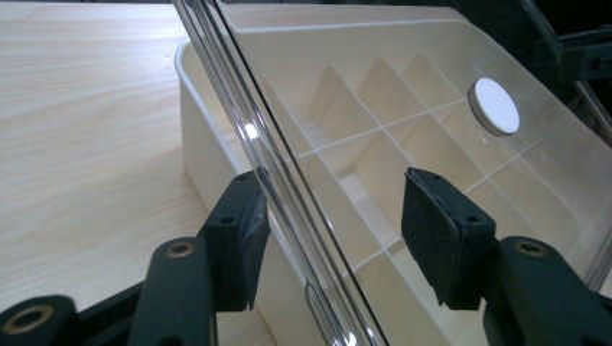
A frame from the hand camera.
The distance between the lens and the point at column 376, row 16 is 16.1 in.
The scene depth at the point at column 211, row 154 is 5.4 in.
Given the point at column 280, row 82 and the point at column 510, row 167, the farther one from the lens is the point at column 510, row 167.
